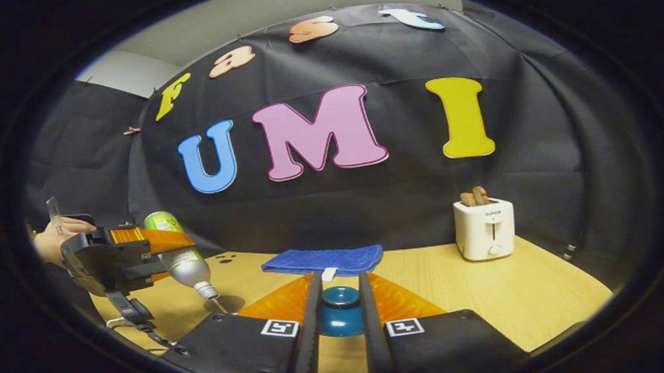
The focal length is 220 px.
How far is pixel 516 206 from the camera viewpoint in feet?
1.500

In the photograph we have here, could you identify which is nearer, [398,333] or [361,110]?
[398,333]

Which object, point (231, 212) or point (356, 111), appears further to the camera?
point (231, 212)

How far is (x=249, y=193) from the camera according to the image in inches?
28.24

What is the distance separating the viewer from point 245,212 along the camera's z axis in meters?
0.747

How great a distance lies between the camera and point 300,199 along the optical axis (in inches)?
25.97

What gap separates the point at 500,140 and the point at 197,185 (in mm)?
1085

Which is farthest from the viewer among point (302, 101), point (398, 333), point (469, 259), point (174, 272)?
point (302, 101)

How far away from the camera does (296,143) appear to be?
2.012 feet

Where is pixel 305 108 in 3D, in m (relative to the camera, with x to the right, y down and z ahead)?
(-0.073, -0.253, 0.579)

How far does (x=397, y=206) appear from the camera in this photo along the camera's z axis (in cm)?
57.7

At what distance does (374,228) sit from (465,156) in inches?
13.60

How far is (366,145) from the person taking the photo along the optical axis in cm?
55.4

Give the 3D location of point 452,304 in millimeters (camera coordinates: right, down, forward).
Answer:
(200, 212, 265)

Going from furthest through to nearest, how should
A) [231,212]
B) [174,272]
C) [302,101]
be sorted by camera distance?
[231,212] → [302,101] → [174,272]

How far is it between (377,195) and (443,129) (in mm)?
270

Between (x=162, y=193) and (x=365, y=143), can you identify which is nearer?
(x=365, y=143)

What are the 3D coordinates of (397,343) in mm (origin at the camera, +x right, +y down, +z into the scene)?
(23, 59, 52)

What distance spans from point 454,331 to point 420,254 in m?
0.541

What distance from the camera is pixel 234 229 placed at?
31.27 inches

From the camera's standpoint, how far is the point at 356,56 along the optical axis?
503 millimetres

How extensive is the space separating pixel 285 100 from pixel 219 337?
653mm

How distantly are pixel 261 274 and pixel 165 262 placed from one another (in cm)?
38.6
